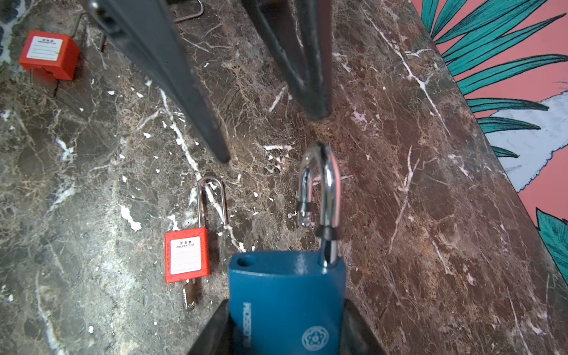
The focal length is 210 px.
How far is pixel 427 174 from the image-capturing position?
337mm

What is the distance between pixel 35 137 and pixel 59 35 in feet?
0.382

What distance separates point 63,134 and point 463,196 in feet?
1.770

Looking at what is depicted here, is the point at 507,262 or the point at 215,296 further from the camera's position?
the point at 507,262

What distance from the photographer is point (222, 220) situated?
0.247m

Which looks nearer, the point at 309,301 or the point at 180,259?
the point at 309,301

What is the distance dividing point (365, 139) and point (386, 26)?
25.9cm

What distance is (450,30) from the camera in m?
0.460

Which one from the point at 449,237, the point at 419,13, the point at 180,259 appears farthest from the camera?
the point at 419,13

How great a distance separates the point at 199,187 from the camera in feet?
0.828

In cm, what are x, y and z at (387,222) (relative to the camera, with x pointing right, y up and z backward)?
(14.1, -5.8, -29.3)

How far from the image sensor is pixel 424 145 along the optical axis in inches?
14.02

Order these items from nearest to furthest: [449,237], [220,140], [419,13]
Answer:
[220,140]
[449,237]
[419,13]

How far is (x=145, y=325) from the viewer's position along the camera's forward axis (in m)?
0.199

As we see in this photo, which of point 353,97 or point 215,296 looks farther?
point 353,97

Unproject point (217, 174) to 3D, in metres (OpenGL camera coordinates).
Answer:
(-0.081, 0.003, -0.264)

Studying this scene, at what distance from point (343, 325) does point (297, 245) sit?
184mm

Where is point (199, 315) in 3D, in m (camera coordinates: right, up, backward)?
(-0.085, -0.130, -0.212)

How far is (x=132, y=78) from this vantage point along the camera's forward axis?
282mm

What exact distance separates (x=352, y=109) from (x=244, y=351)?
336 millimetres

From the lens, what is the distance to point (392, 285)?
0.265m

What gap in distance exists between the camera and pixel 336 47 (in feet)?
1.268

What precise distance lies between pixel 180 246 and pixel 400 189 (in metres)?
0.296
